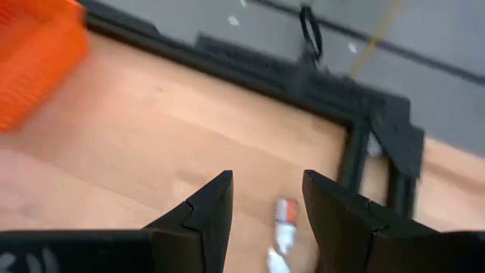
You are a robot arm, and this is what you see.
1. How far into the scene is the black frame rail near <371, 111>, counting from the camera? Report lengths in centimeters. Round it. Answer in JSON.
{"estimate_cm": 27}
2. Give the horizontal offset in the image from the fingertips to the black frame rail near <371, 111>. Report lengths in centimeters. Round it. Answer in JSON. Positive means right.
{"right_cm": 13}
